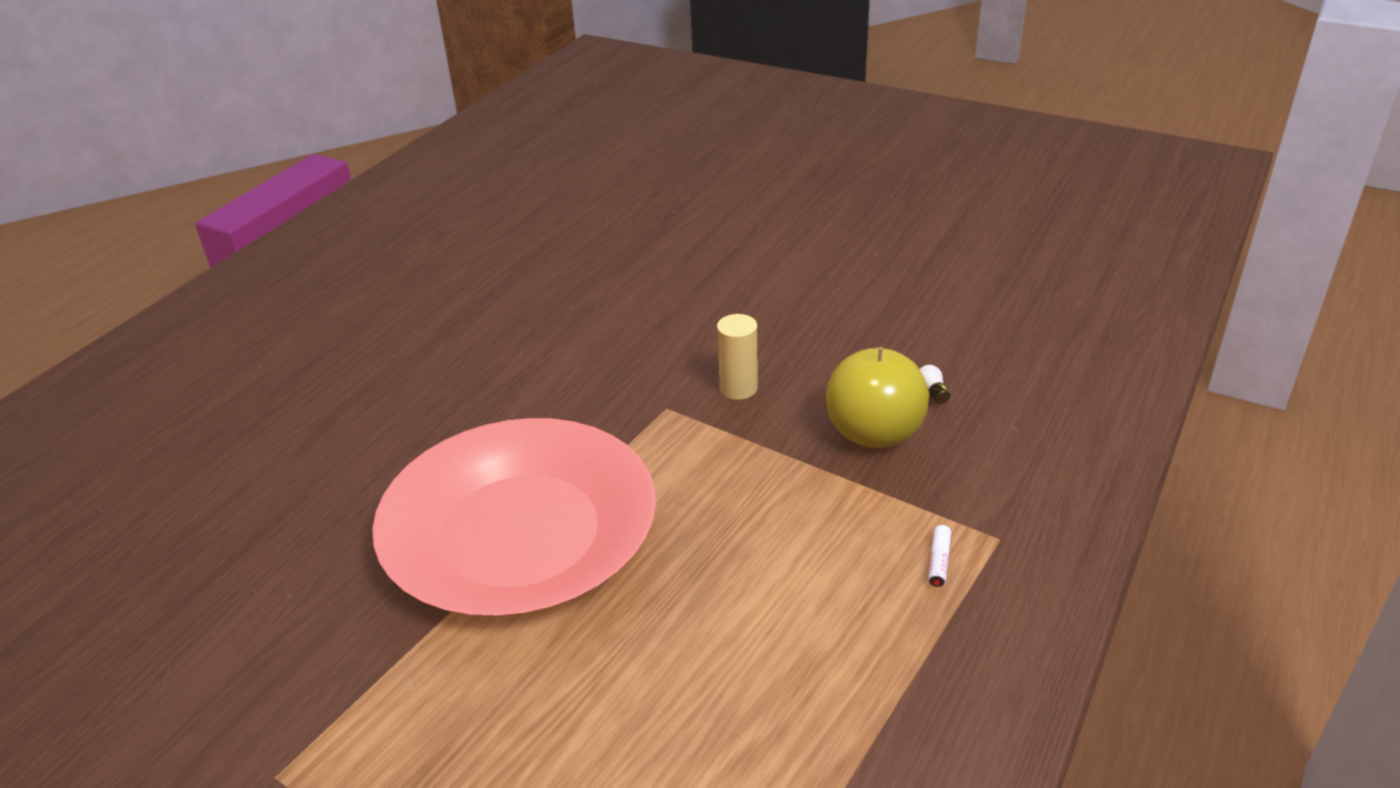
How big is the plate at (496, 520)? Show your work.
Physical size ~ 17.9 cm
Opposite edges: (375, 548), (653, 484)
Size in the image = sqrt((653 - 375)**2 + (548 - 484)**2) = 285 px
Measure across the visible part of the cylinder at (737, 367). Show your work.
Physical size ~ 6.3 cm
Opposite edges: (737, 314), (738, 398)
Size in the image = sqrt((738 - 737)**2 + (398 - 314)**2) = 84 px
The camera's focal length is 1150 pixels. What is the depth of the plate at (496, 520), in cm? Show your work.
Distance from the camera = focal length * physical size / size in the image = 1150 * 17.9 / 285 = 72.2 cm
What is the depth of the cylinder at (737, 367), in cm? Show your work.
Distance from the camera = focal length * physical size / size in the image = 1150 * 6.3 / 84 = 86.2 cm
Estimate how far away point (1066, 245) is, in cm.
100.6
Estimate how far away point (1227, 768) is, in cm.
157.8
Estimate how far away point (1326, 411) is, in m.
2.165
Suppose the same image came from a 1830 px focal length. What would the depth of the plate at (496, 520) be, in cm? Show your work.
Distance from the camera = focal length * physical size / size in the image = 1830 * 17.9 / 285 = 114.9 cm
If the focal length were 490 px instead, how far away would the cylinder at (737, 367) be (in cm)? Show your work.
Distance from the camera = focal length * physical size / size in the image = 490 * 6.3 / 84 = 36.8 cm
